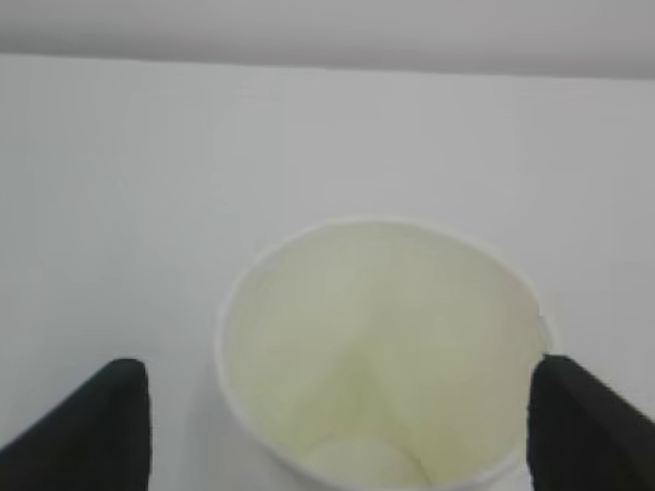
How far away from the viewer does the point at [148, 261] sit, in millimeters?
The point at [148, 261] sits about 372 mm away.

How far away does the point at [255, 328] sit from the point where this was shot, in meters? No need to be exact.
I'd say 0.21 m.

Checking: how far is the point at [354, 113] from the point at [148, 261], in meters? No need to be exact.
roughly 0.17 m

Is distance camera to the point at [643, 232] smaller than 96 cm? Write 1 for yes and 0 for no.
1

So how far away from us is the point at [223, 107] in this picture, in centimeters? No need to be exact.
Somewhere near 47 cm.

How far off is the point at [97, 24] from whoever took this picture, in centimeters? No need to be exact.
Close to 48 cm.

